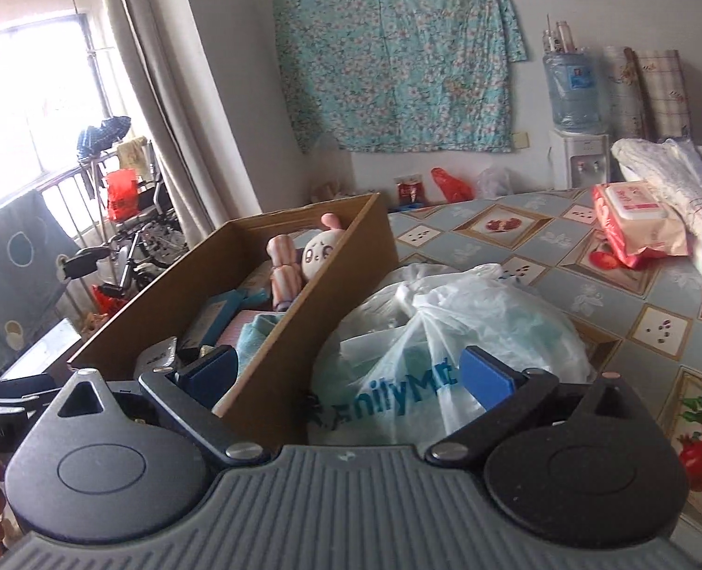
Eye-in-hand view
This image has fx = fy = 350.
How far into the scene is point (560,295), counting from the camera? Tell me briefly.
From the lens, point (560,295) is about 0.38 m away.

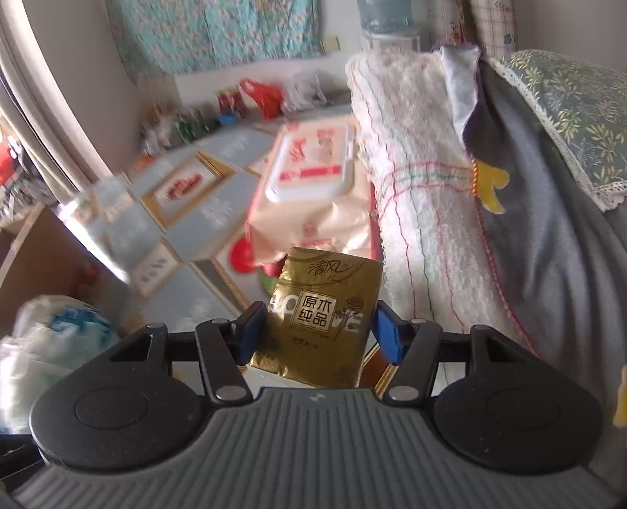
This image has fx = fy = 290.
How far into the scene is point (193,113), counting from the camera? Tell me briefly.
From the lens, point (193,113) is about 1.58 m away.

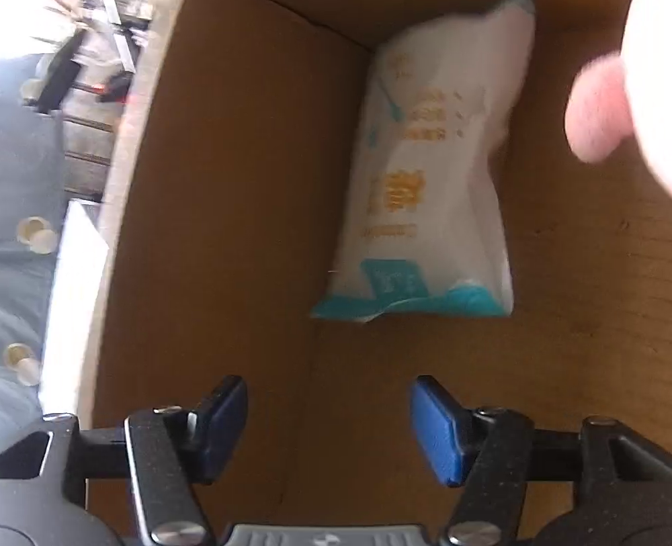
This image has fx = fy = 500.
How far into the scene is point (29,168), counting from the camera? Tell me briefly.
From the lens, point (29,168) is about 1.82 m away.

